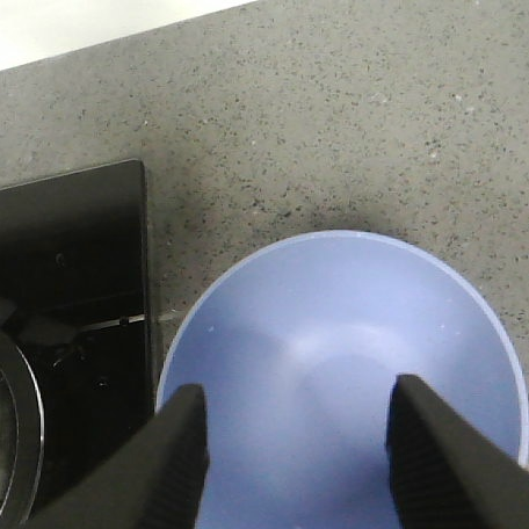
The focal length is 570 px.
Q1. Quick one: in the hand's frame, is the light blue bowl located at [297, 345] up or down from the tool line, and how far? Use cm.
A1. down 7.5

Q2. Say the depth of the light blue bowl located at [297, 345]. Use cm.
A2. 30.4

